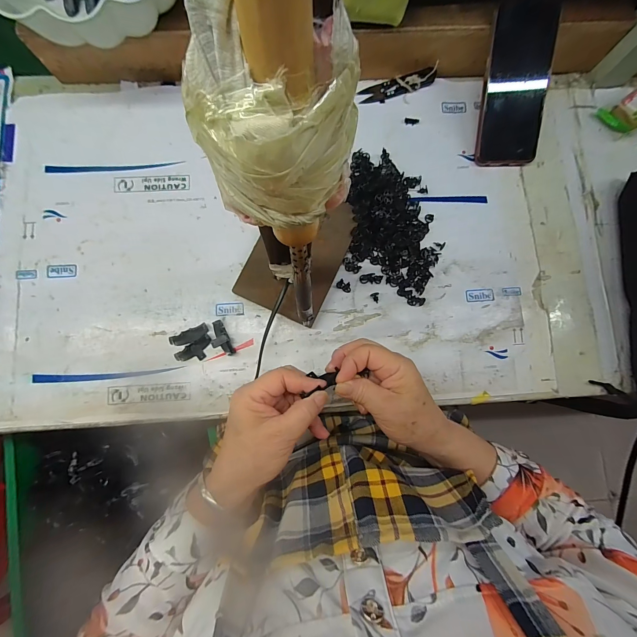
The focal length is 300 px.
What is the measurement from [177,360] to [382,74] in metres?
0.444

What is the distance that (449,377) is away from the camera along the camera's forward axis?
353mm

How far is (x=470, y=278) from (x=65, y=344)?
0.482 meters

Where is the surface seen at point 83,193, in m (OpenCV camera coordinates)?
(-0.288, -0.153, 0.372)

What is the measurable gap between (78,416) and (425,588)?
373 mm

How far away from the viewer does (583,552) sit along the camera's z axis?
0.236 m

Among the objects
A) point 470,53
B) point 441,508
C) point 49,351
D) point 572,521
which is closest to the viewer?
point 441,508

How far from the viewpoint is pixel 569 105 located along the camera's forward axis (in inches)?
16.40

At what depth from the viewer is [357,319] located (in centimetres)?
35.8

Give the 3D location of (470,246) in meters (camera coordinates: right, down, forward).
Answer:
(0.187, -0.089, 0.374)

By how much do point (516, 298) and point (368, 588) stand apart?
0.334 meters

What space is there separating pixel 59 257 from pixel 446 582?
1.579ft

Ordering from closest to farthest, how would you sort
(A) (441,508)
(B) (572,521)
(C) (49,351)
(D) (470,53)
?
(A) (441,508) → (B) (572,521) → (C) (49,351) → (D) (470,53)

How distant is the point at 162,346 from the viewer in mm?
351

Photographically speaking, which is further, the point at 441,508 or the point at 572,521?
the point at 572,521

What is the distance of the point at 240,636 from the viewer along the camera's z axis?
0.581 ft

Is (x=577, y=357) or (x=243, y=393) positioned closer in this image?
(x=243, y=393)

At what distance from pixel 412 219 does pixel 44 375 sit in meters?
0.464

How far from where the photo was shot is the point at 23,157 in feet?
1.245

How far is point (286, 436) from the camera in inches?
9.68

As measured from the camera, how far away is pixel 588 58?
408 millimetres

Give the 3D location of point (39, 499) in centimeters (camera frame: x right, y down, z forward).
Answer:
(-50.8, 32.8, 55.3)

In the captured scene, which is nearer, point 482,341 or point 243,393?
point 243,393
